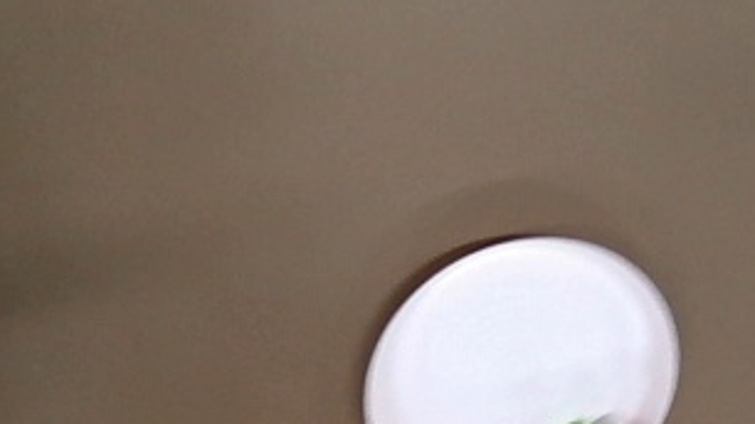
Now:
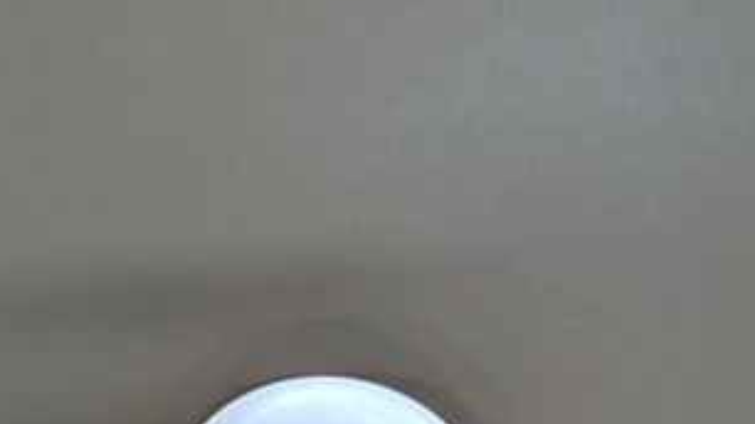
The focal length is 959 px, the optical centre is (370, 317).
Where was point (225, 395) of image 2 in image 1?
[407, 278]
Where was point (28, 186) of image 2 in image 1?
[187, 90]
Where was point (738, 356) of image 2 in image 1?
out of view
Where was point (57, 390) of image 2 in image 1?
[242, 291]
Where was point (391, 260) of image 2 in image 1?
[561, 116]
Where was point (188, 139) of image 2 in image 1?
[353, 19]
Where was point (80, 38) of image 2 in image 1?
out of view
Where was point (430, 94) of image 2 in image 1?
out of view
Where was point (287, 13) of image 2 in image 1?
out of view
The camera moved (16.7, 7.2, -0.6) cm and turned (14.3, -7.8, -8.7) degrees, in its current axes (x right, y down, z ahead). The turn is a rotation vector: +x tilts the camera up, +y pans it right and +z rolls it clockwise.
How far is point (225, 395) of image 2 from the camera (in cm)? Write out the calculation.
Match in image 1: (407, 278)
Lens distortion: small
Corrected for the turn = (407, 278) rotated by (-14.3, 7.8, 8.7) degrees = (529, 538)
Shift in x = 529 - 225 = 304 px
Pixels from centre = 529 - 370 = 159 px
Depth = (focal length × move right - pixels from centre × move ahead) / shift = (959 × 16.7 - 159 × (-0.6)) / 304 = (16015.3 - (-95.4)) / 304 = 16110.7 / 304 = 53.0 cm
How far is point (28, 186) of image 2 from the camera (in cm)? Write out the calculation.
Match in image 1: (187, 90)
Lens distortion: small
Corrected for the turn = (187, 90) rotated by (-14.3, 7.8, 8.7) degrees = (340, 320)
Shift in x = 340 - 28 = 312 px
Pixels from centre = 340 - 370 = -30 px
Depth = (focal length × move right - pixels from centre × move ahead) / shift = (959 × 16.7 - (-30) × (-0.6)) / 312 = (16015.3 - 18) / 312 = 15997.3 / 312 = 51.3 cm
